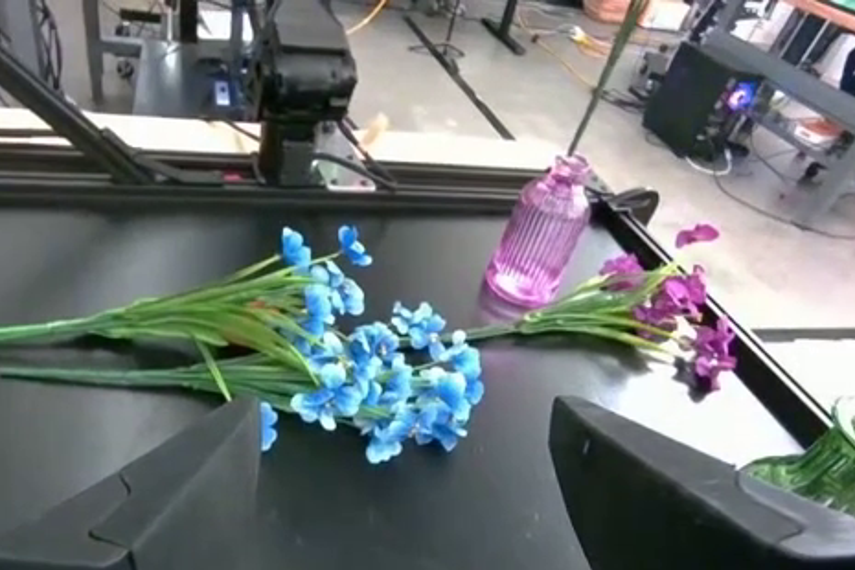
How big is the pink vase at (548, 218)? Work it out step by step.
Physical size ≈ 13.3 cm
Edge pixels: (509, 304), (577, 157)
Apparent size = sqrt((577 - 509)^2 + (304 - 157)^2) = 162 px
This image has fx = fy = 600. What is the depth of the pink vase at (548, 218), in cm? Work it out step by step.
Depth = focal length * physical size / apparent size = 600 * 13.3 / 162 = 49.3 cm
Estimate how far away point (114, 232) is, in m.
0.50
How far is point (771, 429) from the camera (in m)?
0.47
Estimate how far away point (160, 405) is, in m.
0.38
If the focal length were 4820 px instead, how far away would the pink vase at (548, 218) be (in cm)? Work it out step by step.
Depth = focal length * physical size / apparent size = 4820 * 13.3 / 162 = 395.7 cm
